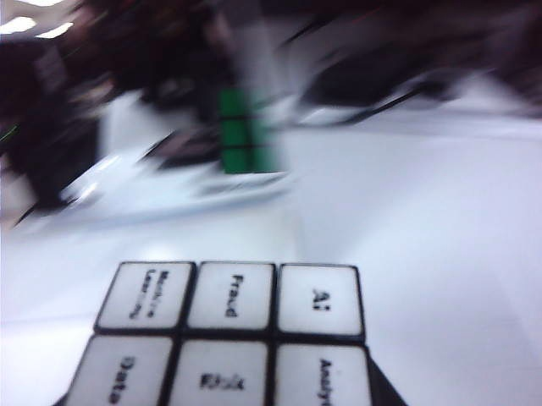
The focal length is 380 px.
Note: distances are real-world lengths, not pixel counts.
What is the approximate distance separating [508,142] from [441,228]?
0.384 ft

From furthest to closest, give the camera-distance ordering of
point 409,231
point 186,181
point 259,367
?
point 186,181 > point 409,231 > point 259,367

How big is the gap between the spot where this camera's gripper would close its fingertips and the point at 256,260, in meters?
0.149

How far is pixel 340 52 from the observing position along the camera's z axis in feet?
1.430

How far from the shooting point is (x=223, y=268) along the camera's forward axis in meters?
0.093

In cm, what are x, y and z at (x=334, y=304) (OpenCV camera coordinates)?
(1.3, 2.2, 8.3)

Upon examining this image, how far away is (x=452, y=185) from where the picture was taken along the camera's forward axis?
0.271 meters

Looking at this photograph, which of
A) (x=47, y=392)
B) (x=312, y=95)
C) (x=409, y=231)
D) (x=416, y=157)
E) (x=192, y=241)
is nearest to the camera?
(x=47, y=392)

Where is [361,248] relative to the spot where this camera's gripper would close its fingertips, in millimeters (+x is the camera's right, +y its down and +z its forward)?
(62, -8, 142)

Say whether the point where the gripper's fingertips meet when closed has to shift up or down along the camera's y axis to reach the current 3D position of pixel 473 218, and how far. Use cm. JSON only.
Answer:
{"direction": "up", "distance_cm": 2.7}

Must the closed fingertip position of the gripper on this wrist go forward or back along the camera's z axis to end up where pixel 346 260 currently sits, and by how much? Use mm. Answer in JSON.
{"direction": "forward", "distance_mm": 135}

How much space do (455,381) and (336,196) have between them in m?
0.145

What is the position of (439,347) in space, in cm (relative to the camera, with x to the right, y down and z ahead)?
(7.6, 6.8, 18.0)

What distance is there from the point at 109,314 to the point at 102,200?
0.908 ft

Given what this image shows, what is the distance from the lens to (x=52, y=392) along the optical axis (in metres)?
0.196

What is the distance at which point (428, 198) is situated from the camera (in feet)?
0.867

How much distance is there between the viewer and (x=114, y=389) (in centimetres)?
7.1

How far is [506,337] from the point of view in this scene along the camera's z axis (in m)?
0.179

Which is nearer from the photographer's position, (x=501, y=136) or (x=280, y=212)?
(x=280, y=212)

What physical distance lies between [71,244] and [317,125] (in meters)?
0.229

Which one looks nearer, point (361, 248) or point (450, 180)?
point (361, 248)

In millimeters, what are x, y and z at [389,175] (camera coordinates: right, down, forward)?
(86, -20, 291)

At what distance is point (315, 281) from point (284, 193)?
0.209 m

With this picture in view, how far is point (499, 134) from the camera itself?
0.307 meters

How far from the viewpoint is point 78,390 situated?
0.256 feet

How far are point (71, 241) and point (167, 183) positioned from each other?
0.087 m
